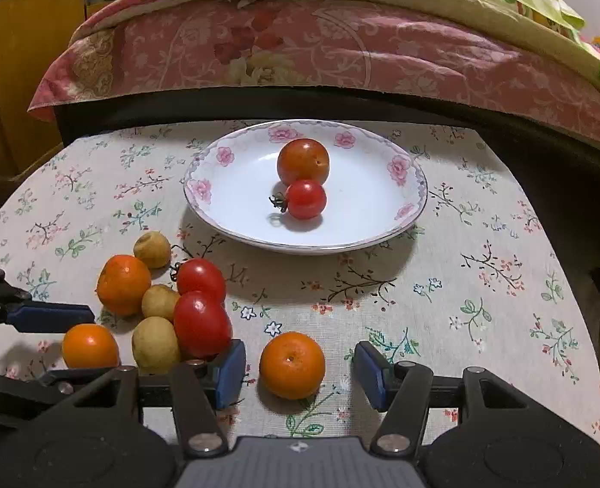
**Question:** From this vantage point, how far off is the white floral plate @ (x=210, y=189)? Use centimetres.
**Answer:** 24.0 cm

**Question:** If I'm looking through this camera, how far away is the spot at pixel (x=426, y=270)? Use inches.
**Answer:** 8.2 in

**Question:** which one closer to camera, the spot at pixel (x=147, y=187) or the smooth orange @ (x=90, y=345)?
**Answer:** the smooth orange @ (x=90, y=345)

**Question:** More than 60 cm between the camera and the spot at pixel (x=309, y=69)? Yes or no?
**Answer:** no

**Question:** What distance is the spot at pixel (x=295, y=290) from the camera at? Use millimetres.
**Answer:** 194 mm

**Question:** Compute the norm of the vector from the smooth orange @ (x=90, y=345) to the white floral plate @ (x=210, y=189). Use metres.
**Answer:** 0.147 m

